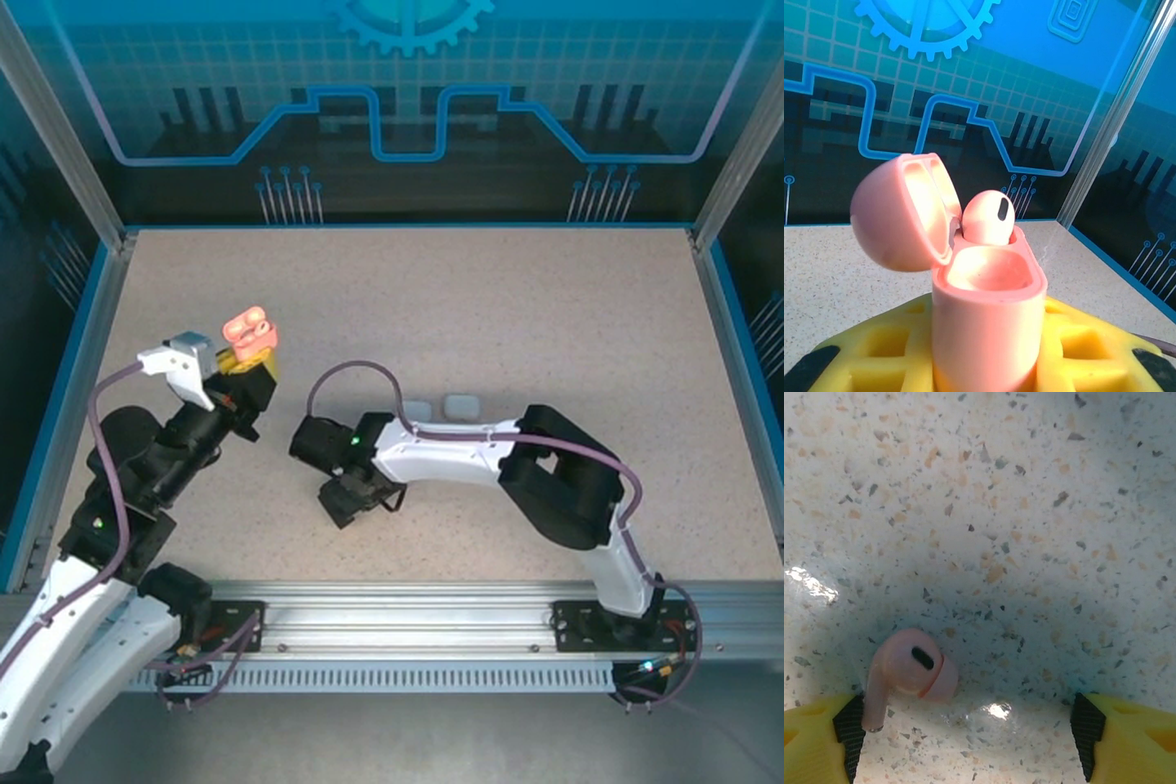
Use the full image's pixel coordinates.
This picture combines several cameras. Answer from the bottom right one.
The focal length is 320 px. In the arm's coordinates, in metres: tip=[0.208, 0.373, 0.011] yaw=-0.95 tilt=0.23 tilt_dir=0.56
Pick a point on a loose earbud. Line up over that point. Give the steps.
Loose earbud: at (909, 670)
Going straight down, the gripper lands at: (967, 709)
Offset right in the picture ≈ -0.015 m
Offset up in the picture ≈ 0.018 m
Picture right, in the arm's axes = (cos(yaw), sin(yaw)) = (cos(-0.95), sin(-0.95)) = (0.582, -0.813)
Picture up, in the arm's axes = (-sin(yaw), cos(yaw)) = (0.813, 0.582)
Move = offset right · picture right + offset up · picture up = -0.015 · (0.582, -0.813) + 0.018 · (0.813, 0.582) = (0.006, 0.023) m
Target = tip + move = (0.208, 0.373) + (0.006, 0.023) = (0.214, 0.396) m
Length of the move = √(0.006² + 0.023²) = 0.024 m
Already lined up (within 0.02 m)? 0.024 ≥ 0.02, so no
